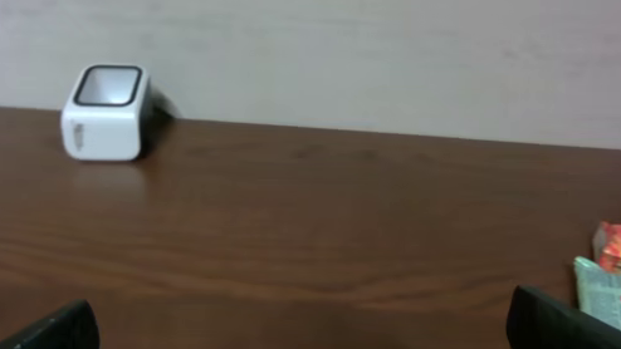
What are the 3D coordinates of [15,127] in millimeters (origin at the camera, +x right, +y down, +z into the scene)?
(-400, -64, 534)

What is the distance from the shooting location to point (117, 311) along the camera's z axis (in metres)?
0.294

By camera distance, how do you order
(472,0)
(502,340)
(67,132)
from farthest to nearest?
1. (472,0)
2. (67,132)
3. (502,340)

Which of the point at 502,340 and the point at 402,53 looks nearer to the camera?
the point at 502,340

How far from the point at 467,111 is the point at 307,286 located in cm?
39.7

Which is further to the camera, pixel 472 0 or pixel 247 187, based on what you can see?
pixel 472 0

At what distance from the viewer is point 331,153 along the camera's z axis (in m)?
0.544

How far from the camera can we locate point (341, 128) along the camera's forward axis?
2.017ft

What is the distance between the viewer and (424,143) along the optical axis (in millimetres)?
591

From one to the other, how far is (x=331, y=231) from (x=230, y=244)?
0.098 meters

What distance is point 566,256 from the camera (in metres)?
0.395

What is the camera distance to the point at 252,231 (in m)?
0.388

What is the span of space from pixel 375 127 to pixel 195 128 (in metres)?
0.263

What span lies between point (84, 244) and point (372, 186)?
0.997ft

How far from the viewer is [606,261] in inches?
14.23

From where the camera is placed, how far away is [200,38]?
1.812 ft

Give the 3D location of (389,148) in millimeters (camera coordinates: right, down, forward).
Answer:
(108, -35, 570)

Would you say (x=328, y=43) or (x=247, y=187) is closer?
(x=247, y=187)

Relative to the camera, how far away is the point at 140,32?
54.9cm

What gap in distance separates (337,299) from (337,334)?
0.034 metres

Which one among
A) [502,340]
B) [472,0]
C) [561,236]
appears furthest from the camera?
[472,0]

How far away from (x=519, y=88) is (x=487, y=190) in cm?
18.5

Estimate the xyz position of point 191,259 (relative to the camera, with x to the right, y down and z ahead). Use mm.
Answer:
(-103, 74, 348)
